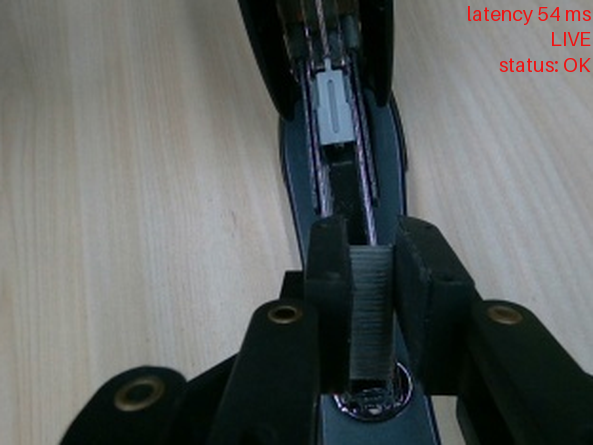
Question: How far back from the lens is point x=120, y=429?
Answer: Around 5.3 centimeters.

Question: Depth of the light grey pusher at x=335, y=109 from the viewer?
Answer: Around 14.5 centimeters.

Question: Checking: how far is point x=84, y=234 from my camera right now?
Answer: Around 20.0 centimeters.

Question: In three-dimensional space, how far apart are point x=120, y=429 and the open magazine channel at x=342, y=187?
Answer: Around 10.7 centimeters.

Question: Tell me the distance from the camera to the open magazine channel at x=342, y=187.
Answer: Around 14.6 centimeters.

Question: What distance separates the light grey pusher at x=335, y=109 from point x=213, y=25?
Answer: Around 11.2 centimeters.

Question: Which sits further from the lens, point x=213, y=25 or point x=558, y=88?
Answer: Point x=213, y=25.

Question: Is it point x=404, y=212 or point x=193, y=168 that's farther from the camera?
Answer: Point x=193, y=168.

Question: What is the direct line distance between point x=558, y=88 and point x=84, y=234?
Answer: Around 22.6 centimeters.

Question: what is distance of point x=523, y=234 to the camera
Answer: Around 16.1 centimeters.

